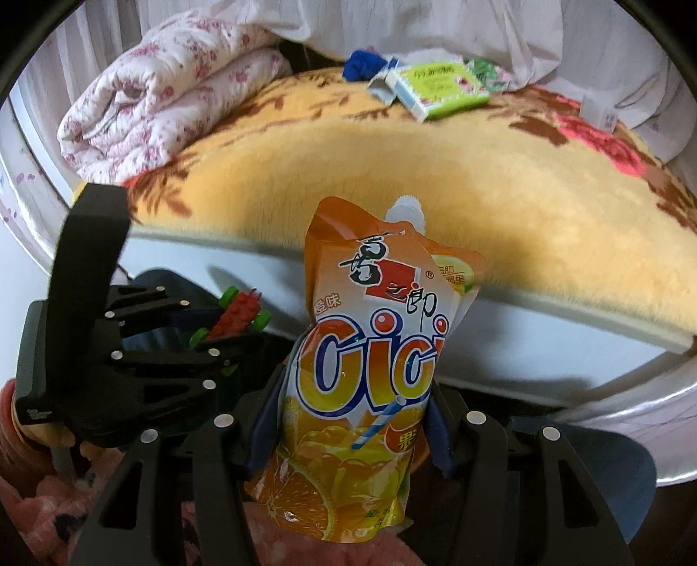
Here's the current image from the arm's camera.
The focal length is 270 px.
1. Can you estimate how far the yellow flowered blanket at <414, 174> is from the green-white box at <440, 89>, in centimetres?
21.7
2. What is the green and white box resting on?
The green and white box is resting on the yellow blanket on the bed.
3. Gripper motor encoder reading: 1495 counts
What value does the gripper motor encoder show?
The gripper motor encoder shows 1495 counts.
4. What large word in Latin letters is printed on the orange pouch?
The orange pouch has the word "Cici" printed on it.
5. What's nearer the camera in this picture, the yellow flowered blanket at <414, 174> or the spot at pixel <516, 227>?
spot at pixel <516, 227>
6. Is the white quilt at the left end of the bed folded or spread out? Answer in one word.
Folded
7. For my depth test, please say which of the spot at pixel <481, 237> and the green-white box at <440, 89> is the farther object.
green-white box at <440, 89>
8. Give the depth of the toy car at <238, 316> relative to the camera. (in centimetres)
18.4
